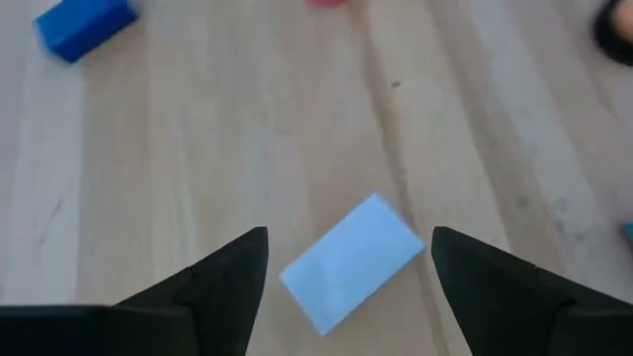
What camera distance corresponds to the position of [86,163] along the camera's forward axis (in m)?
0.201

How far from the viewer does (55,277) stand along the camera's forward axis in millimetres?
182

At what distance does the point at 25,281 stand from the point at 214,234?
0.381 feet

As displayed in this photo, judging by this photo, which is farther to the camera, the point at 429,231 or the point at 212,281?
the point at 429,231

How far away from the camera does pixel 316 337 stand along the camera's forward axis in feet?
0.505

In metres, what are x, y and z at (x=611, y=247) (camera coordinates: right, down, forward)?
(0.135, 0.031, 0.146)

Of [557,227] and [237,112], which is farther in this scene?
[237,112]

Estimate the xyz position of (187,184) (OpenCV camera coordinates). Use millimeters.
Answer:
(-77, 2, 186)

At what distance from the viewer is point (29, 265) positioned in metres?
0.186

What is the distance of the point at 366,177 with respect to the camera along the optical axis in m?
0.172

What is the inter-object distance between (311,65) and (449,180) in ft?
0.347

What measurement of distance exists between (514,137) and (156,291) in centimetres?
17.6

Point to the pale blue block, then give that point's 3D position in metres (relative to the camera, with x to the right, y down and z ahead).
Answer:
[352, 261], at (0.015, 0.037, 0.147)

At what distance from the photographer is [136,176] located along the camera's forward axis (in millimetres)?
193

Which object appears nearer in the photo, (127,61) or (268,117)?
(268,117)

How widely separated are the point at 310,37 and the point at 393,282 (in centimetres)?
15.4

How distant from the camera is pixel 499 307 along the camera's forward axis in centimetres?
7.3

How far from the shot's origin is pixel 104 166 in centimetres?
19.8
